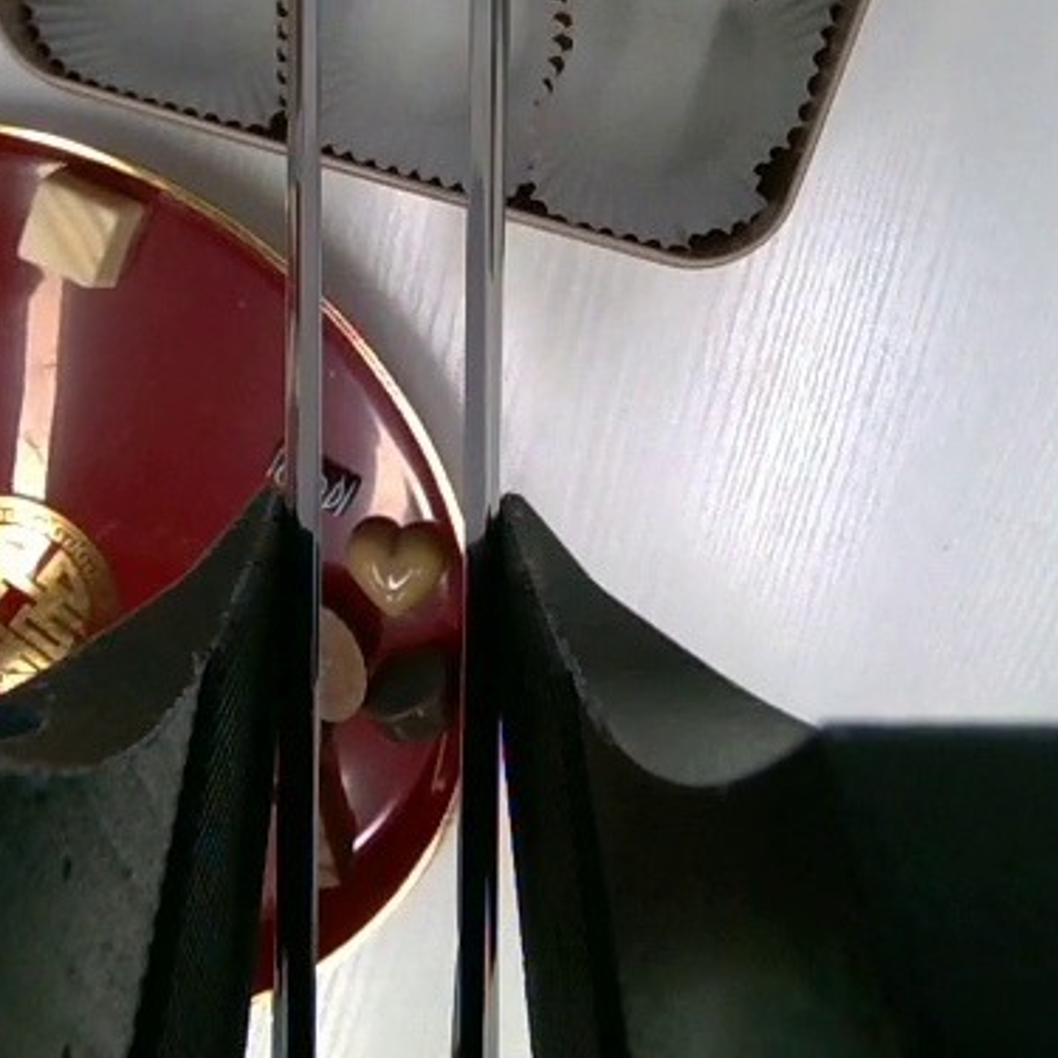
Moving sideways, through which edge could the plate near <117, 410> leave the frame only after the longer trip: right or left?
right
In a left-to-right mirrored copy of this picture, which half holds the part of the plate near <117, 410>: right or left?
right
